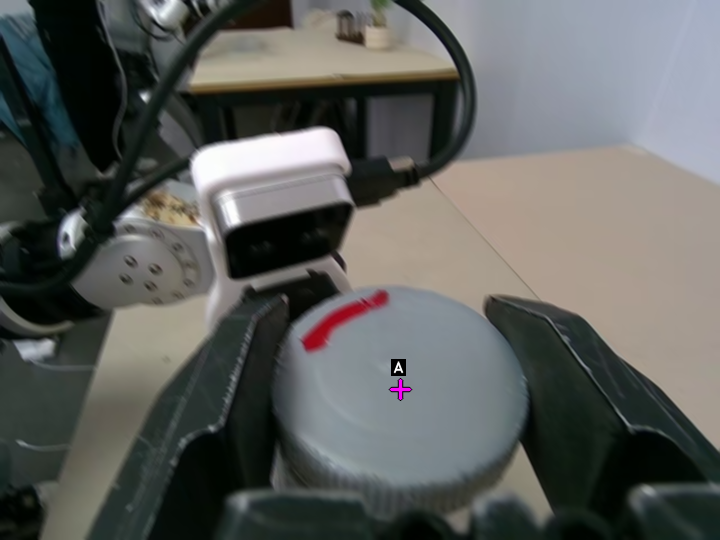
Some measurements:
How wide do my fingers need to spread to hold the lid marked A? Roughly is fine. 2 inches
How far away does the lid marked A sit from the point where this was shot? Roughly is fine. 3 inches
